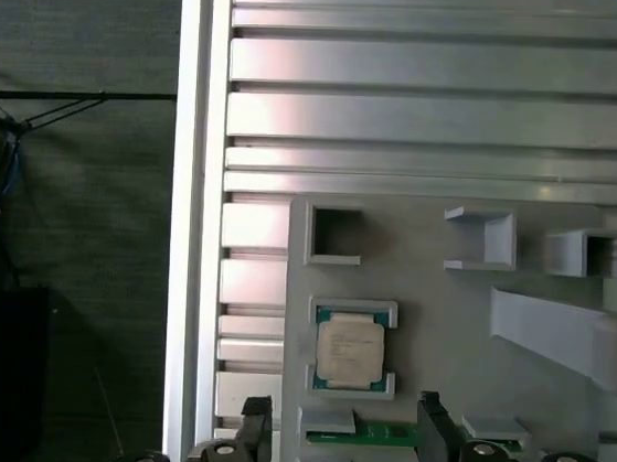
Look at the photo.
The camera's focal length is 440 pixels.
The distance from the camera to the point at 597,302 is 29cm.
Depth comparison of the point at 252,405 and the point at 94,255: the farther is the point at 94,255.
The point at 386,315 lies at a distance from the point at 597,302 of about 15cm.
